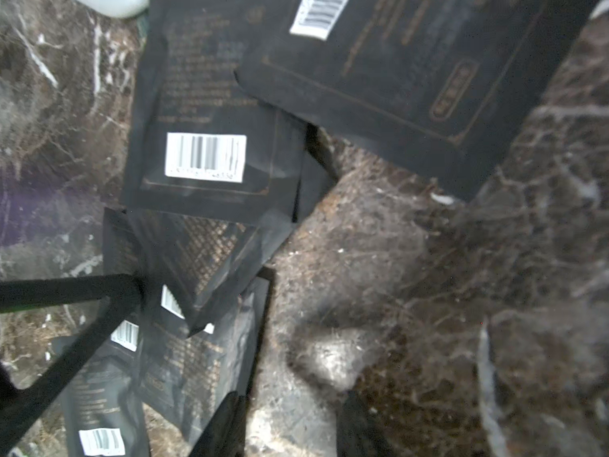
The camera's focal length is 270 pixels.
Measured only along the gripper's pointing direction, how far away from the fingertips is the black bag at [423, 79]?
1.9 centimeters
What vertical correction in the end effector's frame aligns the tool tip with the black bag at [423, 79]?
up: 9.3 centimeters
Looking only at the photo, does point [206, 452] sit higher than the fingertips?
no
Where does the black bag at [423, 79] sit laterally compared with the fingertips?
right: 3.5 centimeters
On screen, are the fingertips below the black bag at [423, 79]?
yes
